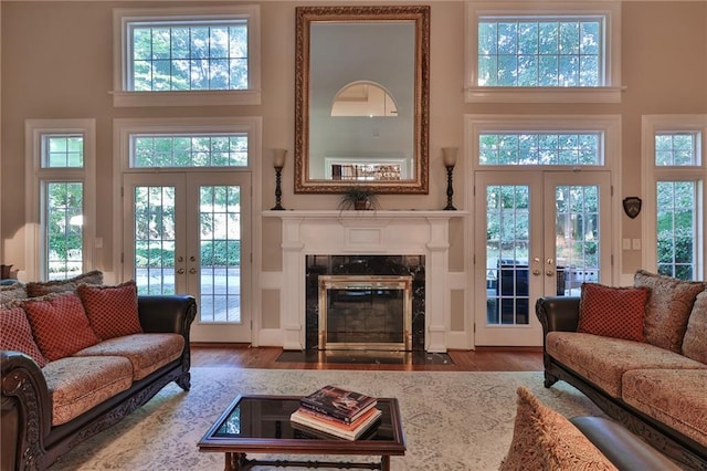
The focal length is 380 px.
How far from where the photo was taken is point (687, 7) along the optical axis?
4316mm

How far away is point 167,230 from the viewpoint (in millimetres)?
4535

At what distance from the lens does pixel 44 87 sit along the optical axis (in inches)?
178

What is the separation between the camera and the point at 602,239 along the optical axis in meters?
4.38

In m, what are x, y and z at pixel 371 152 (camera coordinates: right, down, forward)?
(0.21, -0.96, 4.38)

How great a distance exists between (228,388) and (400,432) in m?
1.99

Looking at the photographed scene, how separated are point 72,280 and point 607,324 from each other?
4169mm

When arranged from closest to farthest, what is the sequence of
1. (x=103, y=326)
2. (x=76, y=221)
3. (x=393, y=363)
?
(x=103, y=326)
(x=393, y=363)
(x=76, y=221)

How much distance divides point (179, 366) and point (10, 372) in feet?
4.90

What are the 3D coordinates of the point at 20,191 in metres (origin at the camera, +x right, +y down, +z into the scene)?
(-3.97, -0.52, 4.55)

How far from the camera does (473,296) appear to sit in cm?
441

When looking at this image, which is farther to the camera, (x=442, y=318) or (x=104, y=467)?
(x=442, y=318)

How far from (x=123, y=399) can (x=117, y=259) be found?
2686 mm

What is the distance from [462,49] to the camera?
4.39 metres

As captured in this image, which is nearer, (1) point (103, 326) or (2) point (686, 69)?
(1) point (103, 326)

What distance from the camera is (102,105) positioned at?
4.52 metres

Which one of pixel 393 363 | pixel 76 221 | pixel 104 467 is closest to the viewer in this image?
pixel 104 467

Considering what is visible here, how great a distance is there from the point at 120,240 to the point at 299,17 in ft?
11.0

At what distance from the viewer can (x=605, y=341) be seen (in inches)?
110

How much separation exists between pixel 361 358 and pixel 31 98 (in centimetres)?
491

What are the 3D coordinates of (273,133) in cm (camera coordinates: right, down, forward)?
(-93, -119, 444)

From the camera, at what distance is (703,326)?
2443 mm

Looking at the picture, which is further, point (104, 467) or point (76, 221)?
point (76, 221)
